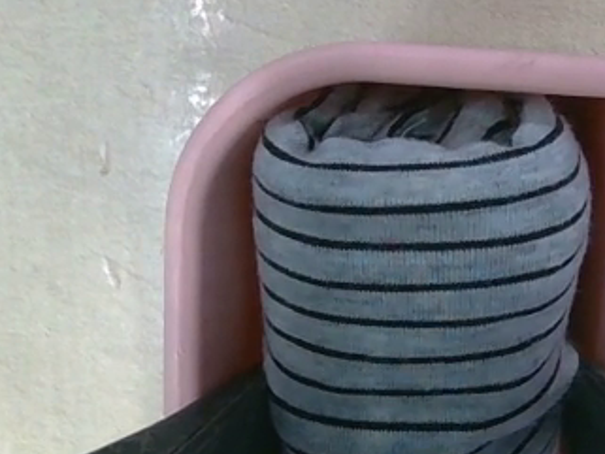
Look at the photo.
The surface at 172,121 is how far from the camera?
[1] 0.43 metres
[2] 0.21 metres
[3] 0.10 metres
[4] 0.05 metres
2
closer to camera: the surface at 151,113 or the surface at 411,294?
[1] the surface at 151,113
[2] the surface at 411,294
2
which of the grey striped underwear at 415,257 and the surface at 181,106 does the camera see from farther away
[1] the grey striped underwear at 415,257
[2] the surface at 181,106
2
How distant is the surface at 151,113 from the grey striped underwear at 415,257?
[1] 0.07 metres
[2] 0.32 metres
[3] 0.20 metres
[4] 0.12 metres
4
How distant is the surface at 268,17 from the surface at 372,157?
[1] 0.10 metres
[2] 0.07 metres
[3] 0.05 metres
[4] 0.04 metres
1
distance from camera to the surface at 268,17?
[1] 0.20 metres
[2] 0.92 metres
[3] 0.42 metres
1
